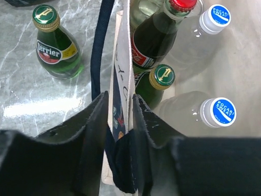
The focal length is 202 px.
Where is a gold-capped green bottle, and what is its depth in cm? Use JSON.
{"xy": [162, 77], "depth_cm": 22.1}
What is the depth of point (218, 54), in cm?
30.8
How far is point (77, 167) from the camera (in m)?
0.07
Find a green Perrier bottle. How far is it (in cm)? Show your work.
Pixel: (57, 45)
Edge pixels: (36, 53), (69, 33)
Apparent span = √((69 - 36)² + (53 - 33)²) = 39 px
True span ≈ 5.5 cm
Distance from the camera = focal length × true span / apparent span = 202 × 5.5 / 39 = 28.5 cm
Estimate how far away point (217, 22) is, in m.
0.23
